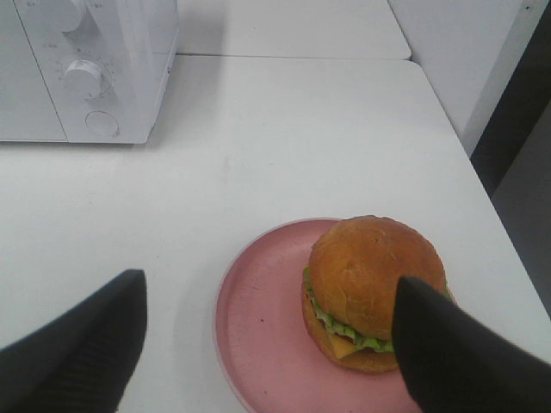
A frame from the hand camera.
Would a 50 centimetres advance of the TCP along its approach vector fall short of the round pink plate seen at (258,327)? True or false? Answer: false
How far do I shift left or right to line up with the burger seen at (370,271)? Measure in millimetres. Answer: Maybe 70 millimetres right.
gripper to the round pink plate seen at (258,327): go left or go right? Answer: Left!
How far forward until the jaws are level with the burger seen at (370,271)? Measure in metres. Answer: 0.160 metres from the fingertips.
